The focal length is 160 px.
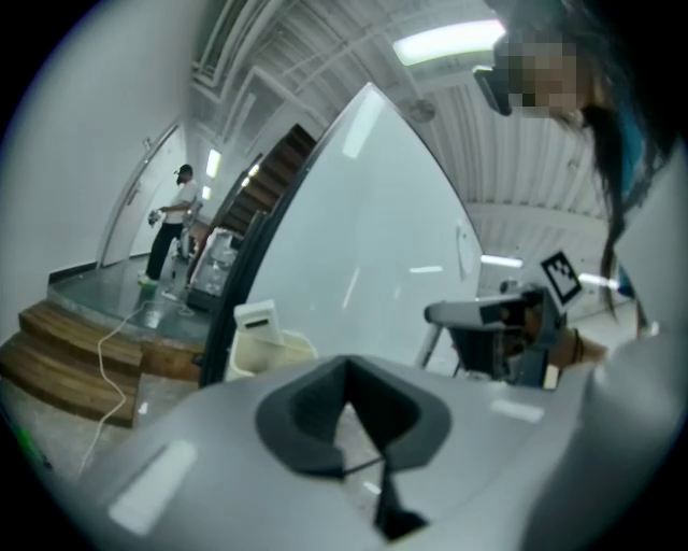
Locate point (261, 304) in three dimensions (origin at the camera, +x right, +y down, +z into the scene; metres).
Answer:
(-0.117, 0.041, 0.210)

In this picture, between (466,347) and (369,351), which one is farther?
(369,351)

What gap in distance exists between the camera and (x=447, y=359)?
70.3 cm

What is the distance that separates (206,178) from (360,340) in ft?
15.767

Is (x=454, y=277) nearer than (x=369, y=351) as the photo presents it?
No

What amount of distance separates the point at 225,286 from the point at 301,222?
16.7cm

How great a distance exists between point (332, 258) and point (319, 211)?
0.312 ft

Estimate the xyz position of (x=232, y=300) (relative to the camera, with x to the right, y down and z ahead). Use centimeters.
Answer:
(-17.3, 4.0, 21.9)

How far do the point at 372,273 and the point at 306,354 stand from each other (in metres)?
0.224

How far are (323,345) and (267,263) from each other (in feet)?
0.642

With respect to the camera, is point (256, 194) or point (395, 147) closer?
point (395, 147)

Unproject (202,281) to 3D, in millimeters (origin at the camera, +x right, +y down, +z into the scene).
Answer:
(-1810, 86, 1669)

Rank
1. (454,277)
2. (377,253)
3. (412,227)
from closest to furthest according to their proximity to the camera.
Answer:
(377,253), (412,227), (454,277)

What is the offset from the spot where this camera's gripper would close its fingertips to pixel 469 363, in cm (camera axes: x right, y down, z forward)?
(14.1, 5.3, 4.2)

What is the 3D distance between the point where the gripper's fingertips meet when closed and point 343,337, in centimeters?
24.6

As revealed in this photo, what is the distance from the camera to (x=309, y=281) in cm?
29.3

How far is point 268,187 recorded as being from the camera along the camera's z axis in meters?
2.130

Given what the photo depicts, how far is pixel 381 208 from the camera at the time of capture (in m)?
0.379

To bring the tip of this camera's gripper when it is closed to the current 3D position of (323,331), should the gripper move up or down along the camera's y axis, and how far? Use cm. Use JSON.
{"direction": "down", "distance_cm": 6.2}

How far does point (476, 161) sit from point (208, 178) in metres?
5.057

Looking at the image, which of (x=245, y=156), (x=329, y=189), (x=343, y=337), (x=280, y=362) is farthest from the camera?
(x=245, y=156)

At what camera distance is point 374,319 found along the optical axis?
387 mm

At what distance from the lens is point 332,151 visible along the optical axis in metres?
0.300

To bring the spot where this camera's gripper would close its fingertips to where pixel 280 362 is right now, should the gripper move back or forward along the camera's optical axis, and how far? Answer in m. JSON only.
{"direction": "forward", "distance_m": 0.107}

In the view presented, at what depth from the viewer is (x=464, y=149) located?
1212 mm

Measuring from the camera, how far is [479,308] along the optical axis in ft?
0.430

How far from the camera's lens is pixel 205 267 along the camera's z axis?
66.99 inches
